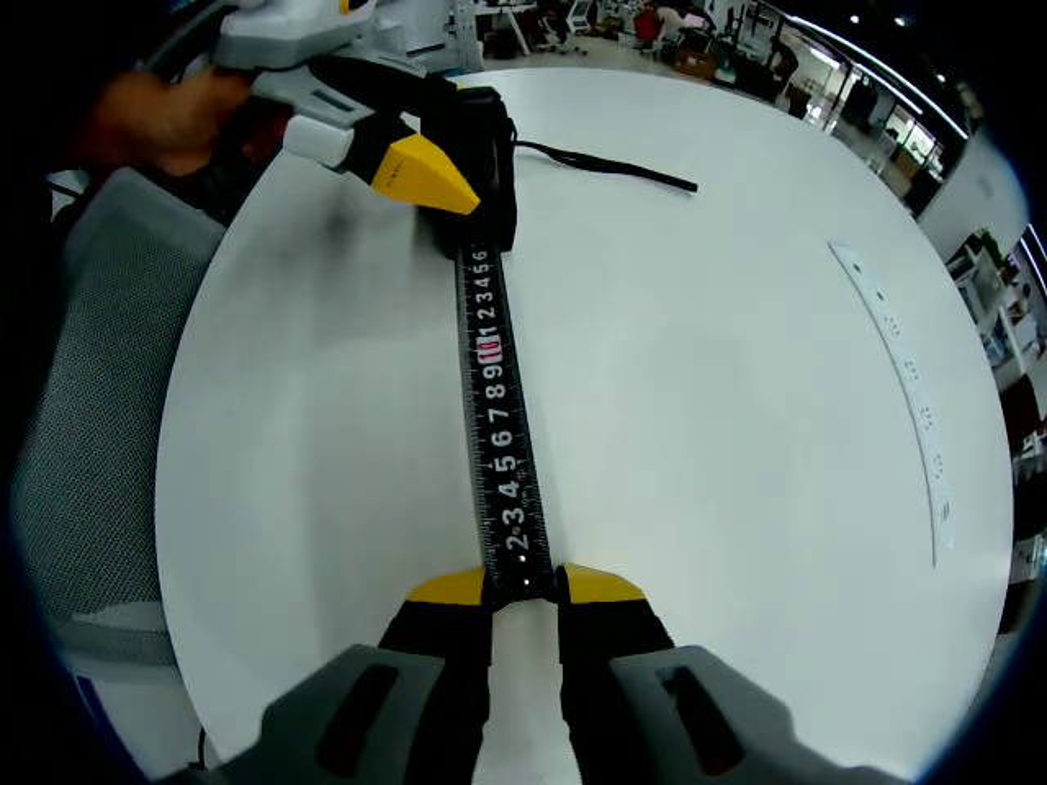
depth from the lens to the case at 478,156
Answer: 13.0 centimetres
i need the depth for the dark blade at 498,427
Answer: 12.7 centimetres
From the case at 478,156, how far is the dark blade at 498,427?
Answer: 12.5 centimetres
